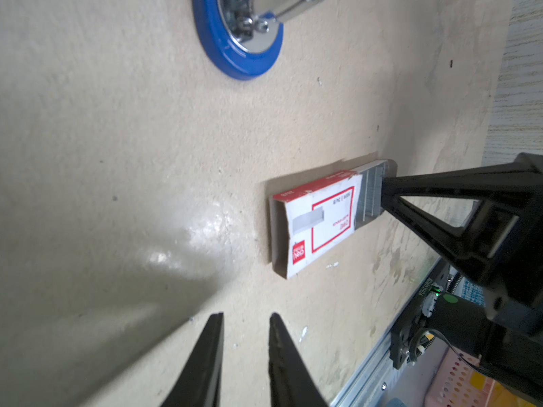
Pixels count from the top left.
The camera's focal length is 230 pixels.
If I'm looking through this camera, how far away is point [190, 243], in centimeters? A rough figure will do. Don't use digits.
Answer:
Nine centimetres
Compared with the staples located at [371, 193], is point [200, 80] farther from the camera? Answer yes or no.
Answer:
No
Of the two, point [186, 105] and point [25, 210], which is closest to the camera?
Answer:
Point [25, 210]
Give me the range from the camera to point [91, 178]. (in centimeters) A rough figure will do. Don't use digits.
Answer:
Six centimetres
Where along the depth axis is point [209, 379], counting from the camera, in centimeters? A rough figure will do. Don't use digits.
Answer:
Six centimetres
